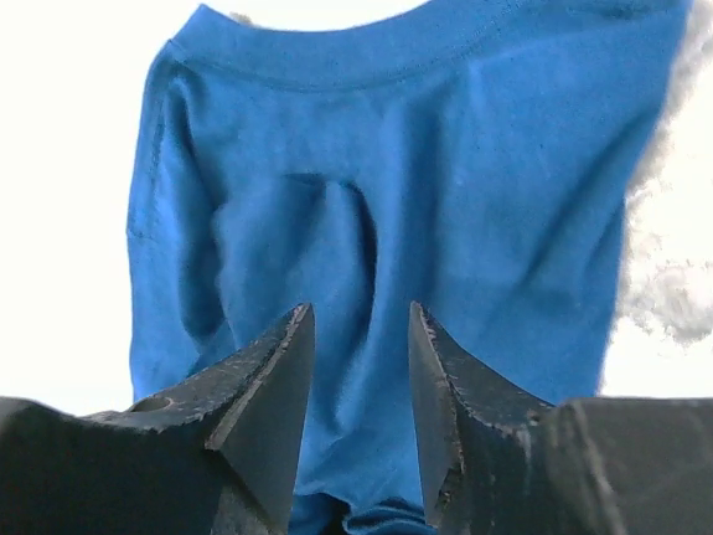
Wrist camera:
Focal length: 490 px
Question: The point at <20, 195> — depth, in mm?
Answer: 370 mm

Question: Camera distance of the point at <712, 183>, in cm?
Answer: 15.2 cm

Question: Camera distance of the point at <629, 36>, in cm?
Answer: 13.2 cm

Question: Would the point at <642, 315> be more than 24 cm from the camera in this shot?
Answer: No

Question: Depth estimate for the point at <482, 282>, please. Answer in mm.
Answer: 189 mm

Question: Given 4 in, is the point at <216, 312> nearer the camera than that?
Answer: No

